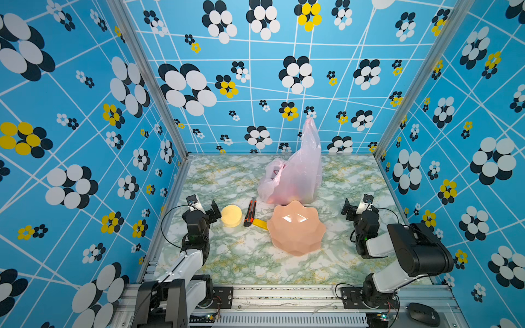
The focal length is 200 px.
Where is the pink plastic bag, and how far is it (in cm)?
(295, 178), 90.1 cm
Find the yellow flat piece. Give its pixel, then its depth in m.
(258, 223), 0.938 m
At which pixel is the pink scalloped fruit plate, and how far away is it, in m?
(295, 228), 0.927 m
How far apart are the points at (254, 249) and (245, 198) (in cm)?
26.8
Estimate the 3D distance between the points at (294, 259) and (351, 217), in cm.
30.1
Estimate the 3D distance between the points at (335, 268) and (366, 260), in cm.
13.7
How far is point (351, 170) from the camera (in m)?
1.155
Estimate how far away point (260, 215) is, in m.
0.971
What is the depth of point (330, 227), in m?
0.934
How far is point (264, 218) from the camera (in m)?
0.967
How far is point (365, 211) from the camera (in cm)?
74.5
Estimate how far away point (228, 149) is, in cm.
124.3
